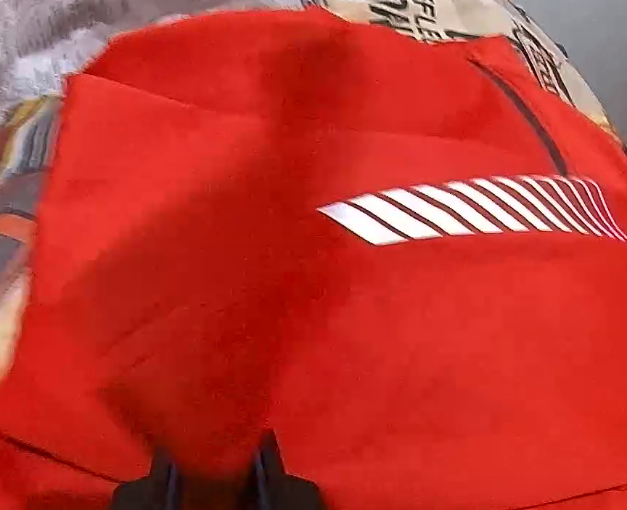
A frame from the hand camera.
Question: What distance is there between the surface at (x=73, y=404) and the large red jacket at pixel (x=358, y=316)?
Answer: 91 mm

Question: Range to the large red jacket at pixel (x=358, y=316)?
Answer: 138 mm

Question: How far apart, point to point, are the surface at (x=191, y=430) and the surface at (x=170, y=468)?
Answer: 21 mm

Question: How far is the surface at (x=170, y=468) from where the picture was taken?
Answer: 88 mm

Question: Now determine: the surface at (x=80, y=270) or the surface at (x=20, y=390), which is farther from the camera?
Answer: the surface at (x=80, y=270)

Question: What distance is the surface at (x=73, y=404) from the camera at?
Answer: 110 mm

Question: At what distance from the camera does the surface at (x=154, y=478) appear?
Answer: 83 mm

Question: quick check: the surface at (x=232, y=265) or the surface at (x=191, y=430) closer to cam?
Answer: the surface at (x=191, y=430)

